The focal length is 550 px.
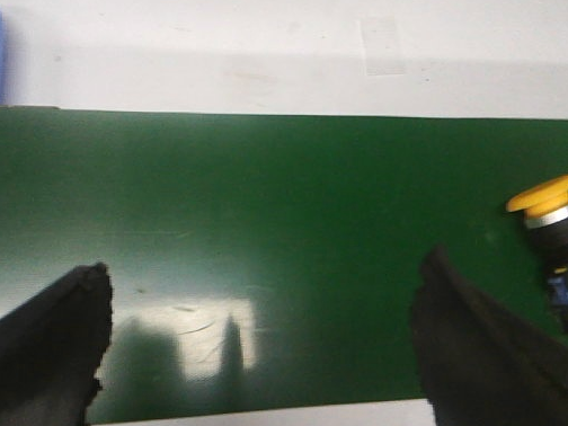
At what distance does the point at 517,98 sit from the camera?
413 mm

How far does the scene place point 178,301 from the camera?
0.885 ft

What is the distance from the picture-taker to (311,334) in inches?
11.03

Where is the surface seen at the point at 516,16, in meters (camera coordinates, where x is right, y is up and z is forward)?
(0.181, 0.153, 0.429)

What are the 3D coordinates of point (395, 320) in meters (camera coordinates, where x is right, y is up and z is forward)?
(0.057, -0.055, 0.290)

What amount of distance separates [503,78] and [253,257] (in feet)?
0.835

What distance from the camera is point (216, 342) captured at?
0.270 metres

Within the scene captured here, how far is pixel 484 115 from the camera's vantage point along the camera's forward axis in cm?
40.5

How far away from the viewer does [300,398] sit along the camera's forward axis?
0.895ft

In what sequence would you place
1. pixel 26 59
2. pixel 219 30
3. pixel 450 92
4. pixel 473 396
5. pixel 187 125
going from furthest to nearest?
1. pixel 450 92
2. pixel 219 30
3. pixel 26 59
4. pixel 187 125
5. pixel 473 396

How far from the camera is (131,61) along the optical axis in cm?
35.9

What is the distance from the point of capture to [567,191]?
0.298m

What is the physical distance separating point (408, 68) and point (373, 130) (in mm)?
115

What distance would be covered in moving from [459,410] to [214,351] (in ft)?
0.610

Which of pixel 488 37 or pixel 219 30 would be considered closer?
pixel 219 30

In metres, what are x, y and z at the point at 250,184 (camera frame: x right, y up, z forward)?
(-0.017, 0.015, 0.289)

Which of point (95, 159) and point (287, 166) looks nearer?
point (95, 159)

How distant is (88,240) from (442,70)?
0.914 ft

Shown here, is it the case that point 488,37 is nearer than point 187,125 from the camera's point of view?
No

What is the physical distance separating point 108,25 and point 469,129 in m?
0.240

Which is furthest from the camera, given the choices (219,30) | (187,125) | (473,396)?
(219,30)

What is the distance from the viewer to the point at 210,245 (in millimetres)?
278

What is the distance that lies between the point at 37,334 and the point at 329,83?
32.7 centimetres
